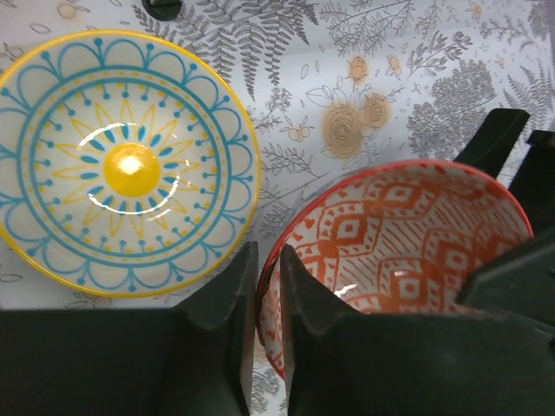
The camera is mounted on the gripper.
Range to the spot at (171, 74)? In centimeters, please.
Around 17 cm
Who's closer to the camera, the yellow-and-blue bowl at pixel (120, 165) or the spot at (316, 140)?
The yellow-and-blue bowl at pixel (120, 165)
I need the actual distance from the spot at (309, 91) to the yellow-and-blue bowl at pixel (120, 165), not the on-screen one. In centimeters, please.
Around 15 cm
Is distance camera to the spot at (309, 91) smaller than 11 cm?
No
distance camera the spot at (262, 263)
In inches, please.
Around 10 in
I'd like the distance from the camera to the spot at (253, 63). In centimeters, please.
Around 24 cm
